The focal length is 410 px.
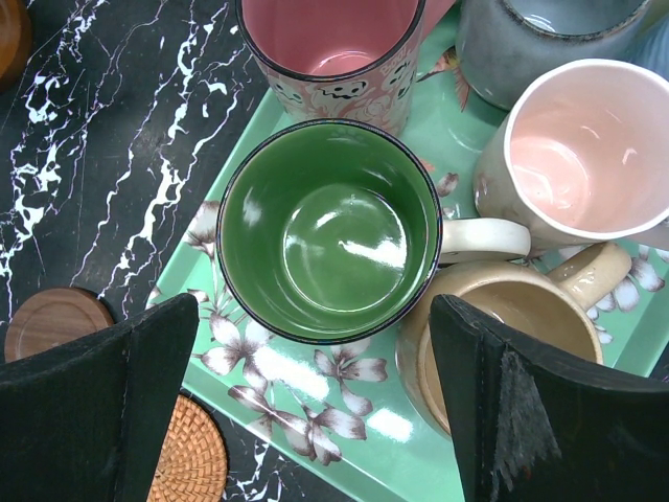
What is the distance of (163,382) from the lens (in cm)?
11.7

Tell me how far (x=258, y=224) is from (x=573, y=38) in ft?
0.595

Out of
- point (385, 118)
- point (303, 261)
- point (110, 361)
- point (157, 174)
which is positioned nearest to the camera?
point (110, 361)

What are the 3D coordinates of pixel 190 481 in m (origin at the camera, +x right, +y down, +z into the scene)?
(-0.103, 0.162, 0.291)

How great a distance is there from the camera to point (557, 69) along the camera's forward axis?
195 millimetres

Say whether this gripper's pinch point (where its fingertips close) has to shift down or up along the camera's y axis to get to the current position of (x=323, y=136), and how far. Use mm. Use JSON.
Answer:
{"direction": "up", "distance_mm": 72}

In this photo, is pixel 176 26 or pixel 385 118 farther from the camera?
pixel 176 26

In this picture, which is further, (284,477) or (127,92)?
(127,92)

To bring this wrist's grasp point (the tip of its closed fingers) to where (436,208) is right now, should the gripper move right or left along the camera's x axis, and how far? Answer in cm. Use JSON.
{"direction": "right", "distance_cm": 5.1}

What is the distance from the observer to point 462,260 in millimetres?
214

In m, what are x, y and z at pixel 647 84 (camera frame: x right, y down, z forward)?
(0.150, -0.082, 0.195)

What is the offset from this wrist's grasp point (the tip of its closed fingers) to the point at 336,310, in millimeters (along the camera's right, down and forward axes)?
(9, 20, 128)

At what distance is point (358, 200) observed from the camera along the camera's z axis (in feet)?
0.919

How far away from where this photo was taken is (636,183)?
222 millimetres

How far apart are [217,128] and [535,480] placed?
0.303 meters

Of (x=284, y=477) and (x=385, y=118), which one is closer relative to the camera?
(x=385, y=118)

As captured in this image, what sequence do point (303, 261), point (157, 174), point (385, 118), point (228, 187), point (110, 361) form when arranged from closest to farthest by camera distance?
point (110, 361)
point (228, 187)
point (385, 118)
point (303, 261)
point (157, 174)

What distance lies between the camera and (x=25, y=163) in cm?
32.9

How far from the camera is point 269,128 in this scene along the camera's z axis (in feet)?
0.991

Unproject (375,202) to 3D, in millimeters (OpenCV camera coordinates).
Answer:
(27, -35, 277)

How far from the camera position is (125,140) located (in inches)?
12.64

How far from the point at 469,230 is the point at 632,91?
0.364 feet

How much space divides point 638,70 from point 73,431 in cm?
25.5

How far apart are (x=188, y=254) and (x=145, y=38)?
0.182 metres

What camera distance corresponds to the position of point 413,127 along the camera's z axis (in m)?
0.293

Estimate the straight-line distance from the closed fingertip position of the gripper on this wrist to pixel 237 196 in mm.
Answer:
72

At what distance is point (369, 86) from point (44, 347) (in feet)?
1.002
